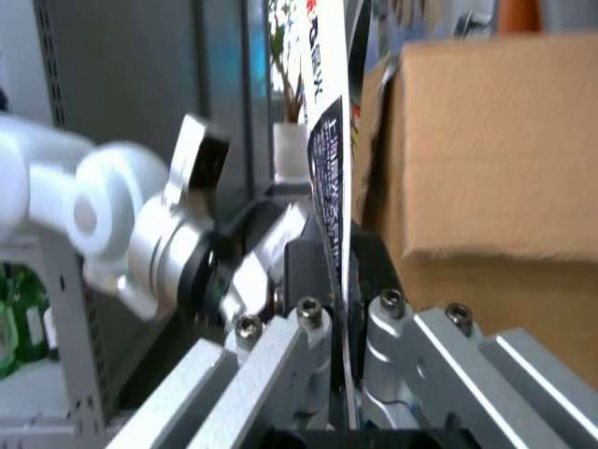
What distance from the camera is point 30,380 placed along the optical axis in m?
0.62

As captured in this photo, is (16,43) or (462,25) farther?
(462,25)

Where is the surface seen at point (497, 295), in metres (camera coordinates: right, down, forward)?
(0.252, 0.062, 0.371)

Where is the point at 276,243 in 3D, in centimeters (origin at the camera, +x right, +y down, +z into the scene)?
(-1.4, 0.8, 22.3)

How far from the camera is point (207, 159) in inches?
10.04

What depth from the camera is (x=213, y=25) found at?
1263 millimetres

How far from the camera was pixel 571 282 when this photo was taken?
0.36m

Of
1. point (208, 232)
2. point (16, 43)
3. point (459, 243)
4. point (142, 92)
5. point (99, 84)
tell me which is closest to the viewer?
point (208, 232)

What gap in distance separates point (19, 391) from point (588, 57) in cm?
98.2

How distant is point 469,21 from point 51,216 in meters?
0.93

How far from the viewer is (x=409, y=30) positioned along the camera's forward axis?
90.1cm

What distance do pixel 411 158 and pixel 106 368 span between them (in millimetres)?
574

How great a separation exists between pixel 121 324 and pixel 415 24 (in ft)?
3.22

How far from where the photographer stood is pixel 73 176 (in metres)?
0.27

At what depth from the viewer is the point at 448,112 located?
1.031 ft

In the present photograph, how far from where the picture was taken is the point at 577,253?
0.938ft

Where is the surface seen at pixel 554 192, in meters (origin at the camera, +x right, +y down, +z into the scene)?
(0.256, -0.027, 0.293)

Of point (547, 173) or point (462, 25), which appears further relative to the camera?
point (462, 25)

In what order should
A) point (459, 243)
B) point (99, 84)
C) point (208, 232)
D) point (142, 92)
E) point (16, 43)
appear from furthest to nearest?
point (142, 92), point (99, 84), point (16, 43), point (459, 243), point (208, 232)

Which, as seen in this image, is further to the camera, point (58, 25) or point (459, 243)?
point (58, 25)

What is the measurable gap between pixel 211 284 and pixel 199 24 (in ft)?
3.61

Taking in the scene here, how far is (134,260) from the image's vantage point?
0.849 feet

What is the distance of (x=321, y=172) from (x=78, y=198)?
23.9 centimetres
